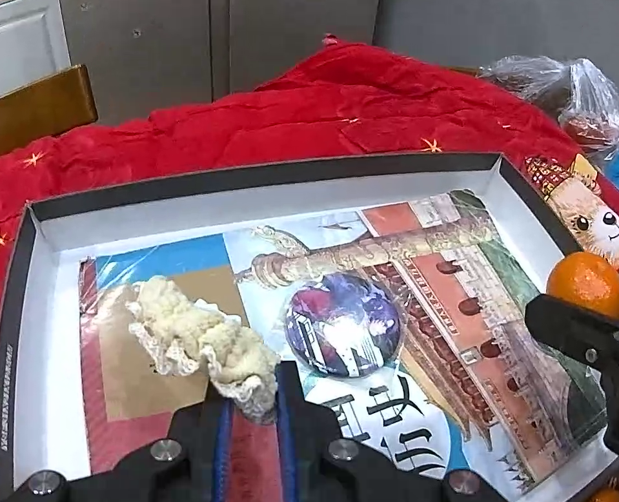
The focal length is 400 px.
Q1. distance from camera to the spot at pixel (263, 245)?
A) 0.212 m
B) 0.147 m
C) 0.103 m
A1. A

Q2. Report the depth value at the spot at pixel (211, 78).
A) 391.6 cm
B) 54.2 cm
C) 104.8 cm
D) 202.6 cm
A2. C

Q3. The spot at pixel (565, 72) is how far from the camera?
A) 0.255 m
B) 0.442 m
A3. B

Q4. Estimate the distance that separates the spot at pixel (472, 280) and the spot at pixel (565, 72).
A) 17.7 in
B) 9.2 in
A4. A

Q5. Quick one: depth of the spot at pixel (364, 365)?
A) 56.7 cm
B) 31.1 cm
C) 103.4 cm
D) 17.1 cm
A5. D

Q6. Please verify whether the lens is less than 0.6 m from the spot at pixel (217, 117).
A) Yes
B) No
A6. A

